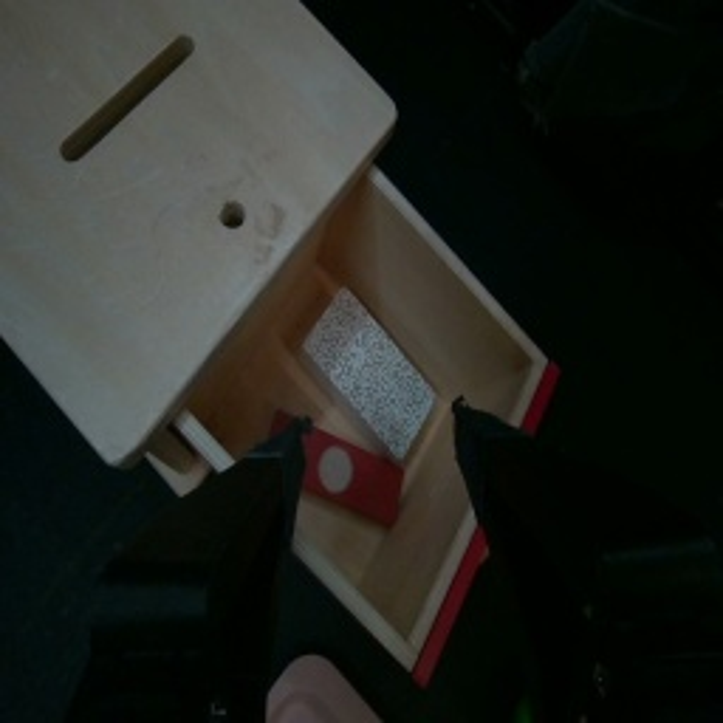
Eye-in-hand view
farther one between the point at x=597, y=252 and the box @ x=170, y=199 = point at x=597, y=252
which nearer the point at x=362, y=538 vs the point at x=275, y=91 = point at x=275, y=91
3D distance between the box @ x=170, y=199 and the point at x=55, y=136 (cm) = 4
